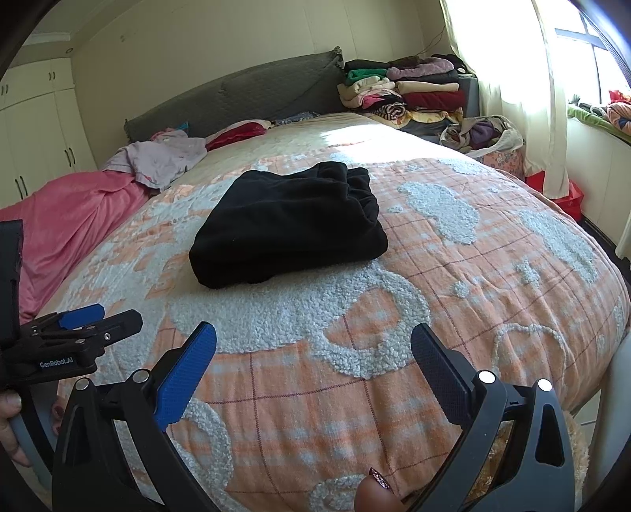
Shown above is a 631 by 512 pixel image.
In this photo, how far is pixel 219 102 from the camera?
1.672 m

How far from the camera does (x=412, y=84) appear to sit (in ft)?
4.104

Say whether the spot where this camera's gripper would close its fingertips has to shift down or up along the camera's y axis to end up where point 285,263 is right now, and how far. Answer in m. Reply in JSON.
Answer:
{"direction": "up", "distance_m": 0.032}

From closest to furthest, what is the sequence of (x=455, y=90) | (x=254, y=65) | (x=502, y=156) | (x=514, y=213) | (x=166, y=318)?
(x=166, y=318), (x=514, y=213), (x=502, y=156), (x=455, y=90), (x=254, y=65)

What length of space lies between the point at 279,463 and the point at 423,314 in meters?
0.151

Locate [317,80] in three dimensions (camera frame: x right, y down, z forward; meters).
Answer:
(0.035, -1.505, 1.645)

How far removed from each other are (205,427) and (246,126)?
1.710 meters

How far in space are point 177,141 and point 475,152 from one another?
1.903 m

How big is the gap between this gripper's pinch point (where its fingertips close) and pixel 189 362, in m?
0.070

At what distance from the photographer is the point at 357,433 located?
122mm

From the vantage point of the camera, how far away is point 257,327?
194 mm

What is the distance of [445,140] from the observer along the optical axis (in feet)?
4.007

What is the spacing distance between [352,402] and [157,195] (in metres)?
0.978

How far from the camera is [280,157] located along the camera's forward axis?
698mm

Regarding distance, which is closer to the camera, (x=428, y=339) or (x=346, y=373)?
(x=428, y=339)

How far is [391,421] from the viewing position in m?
0.123

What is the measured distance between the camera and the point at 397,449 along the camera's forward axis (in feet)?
0.354

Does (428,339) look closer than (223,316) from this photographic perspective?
Yes

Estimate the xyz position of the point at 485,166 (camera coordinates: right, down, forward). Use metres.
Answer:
(0.364, -0.195, 0.392)

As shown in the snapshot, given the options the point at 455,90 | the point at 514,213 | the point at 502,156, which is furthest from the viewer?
the point at 455,90

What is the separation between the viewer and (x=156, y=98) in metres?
1.622

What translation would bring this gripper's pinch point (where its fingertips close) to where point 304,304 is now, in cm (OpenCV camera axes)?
(-0.9, 0.3, 7.8)

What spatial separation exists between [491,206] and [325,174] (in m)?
0.241

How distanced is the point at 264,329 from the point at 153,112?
251.2cm

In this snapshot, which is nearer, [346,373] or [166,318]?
[346,373]

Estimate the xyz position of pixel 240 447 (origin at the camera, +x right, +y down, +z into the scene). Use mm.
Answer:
(-49, 127, 121)

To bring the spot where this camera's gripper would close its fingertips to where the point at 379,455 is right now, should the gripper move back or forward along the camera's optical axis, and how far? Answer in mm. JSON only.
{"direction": "back", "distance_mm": 22}
